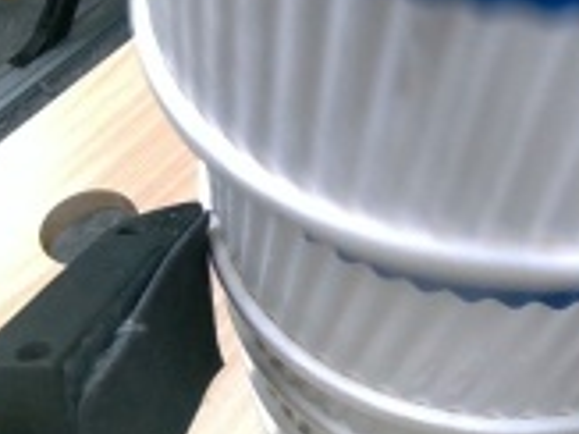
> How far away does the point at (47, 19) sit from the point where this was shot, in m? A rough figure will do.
1.53 meters
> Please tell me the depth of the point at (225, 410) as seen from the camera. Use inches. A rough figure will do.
14 inches
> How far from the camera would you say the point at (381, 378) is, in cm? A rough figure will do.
7 centimeters
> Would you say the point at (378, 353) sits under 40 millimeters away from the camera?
No
